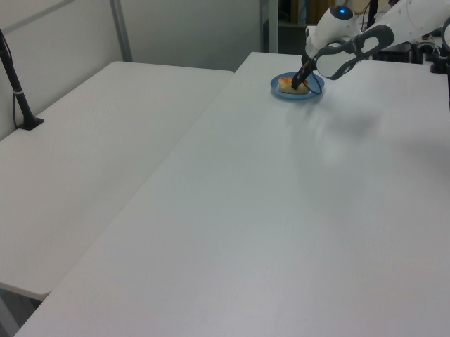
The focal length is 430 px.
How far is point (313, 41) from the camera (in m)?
1.342
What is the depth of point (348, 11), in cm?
125.5
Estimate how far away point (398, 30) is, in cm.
107.8
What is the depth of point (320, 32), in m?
1.296
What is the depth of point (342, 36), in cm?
127.9
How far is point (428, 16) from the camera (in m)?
1.012
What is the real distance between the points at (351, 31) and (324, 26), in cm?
8.1
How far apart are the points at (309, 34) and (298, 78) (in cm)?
14.9
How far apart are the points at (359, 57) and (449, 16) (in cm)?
23.7
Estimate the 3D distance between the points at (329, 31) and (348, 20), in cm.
6.1
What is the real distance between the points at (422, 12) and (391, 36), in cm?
9.3
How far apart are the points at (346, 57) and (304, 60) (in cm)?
25.5
